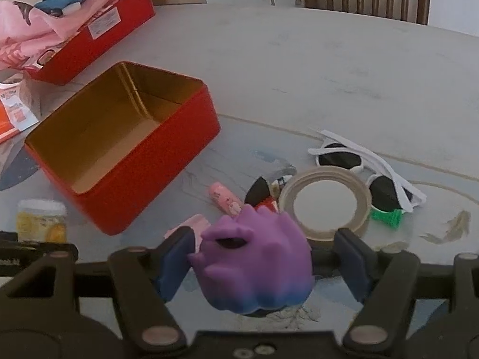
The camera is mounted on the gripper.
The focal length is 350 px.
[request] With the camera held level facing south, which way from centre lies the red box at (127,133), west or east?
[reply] East
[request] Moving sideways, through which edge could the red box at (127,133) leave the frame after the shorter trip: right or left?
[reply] Left
